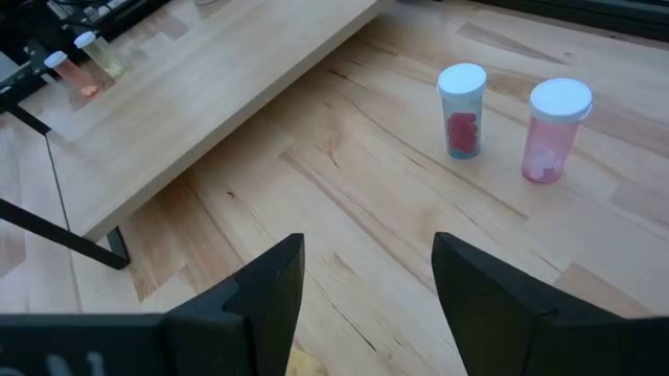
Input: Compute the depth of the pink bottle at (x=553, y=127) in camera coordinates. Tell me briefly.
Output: 6.8 inches from the camera.
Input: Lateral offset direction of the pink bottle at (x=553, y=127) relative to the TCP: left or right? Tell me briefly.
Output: Right!
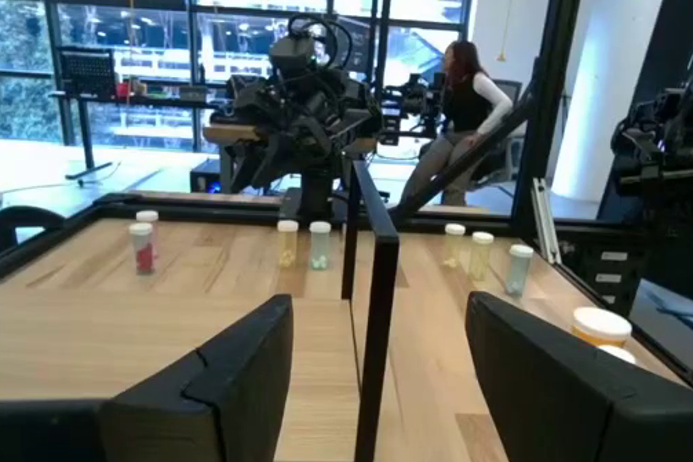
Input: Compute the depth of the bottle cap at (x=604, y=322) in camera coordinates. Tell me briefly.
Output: 14.9 inches from the camera.
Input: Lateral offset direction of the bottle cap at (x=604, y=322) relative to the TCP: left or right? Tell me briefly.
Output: Right!
